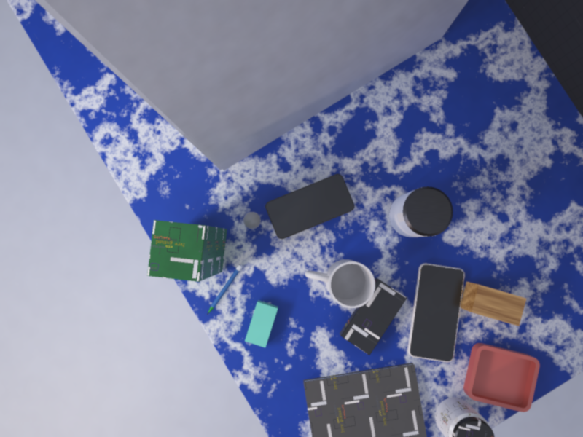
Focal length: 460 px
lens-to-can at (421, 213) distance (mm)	669
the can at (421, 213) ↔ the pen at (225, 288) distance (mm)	342
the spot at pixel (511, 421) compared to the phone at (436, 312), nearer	phone at (436, 312)
